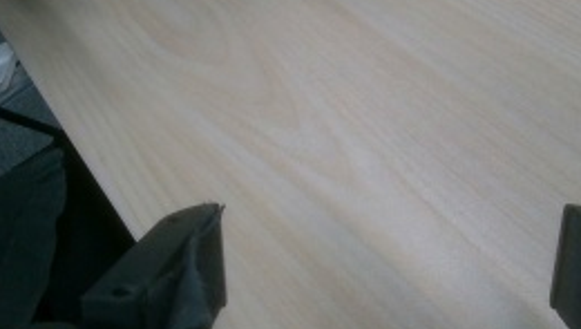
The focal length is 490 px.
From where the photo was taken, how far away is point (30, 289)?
26.1 centimetres

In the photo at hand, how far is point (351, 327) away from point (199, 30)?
137mm

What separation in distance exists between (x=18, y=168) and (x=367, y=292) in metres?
0.262

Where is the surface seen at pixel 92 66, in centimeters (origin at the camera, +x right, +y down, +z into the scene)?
(-8.0, -4.0, 21.3)

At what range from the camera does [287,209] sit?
15.1 centimetres

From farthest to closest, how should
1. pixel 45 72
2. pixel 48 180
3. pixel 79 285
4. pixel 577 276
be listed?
pixel 48 180 → pixel 79 285 → pixel 45 72 → pixel 577 276

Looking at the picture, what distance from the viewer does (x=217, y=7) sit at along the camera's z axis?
0.211 m

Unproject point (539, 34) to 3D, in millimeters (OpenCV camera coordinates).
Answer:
(84, -44, 158)

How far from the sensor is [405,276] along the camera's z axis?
0.423 feet

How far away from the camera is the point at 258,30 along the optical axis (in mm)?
197

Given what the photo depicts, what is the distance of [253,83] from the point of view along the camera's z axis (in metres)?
0.182

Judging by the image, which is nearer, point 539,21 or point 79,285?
point 539,21

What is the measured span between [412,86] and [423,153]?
1.07 inches

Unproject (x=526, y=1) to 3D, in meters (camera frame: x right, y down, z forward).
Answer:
(0.084, -0.058, 0.167)

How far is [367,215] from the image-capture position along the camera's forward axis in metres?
0.142

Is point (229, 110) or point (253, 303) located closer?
point (253, 303)

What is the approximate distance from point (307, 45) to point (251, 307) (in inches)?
3.89

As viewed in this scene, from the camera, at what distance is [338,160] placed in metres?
0.155

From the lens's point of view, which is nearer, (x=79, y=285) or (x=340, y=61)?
(x=340, y=61)

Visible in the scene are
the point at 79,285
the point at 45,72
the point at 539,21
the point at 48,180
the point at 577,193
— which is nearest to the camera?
the point at 577,193

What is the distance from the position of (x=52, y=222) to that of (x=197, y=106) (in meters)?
0.140

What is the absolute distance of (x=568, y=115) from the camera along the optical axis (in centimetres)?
14.0
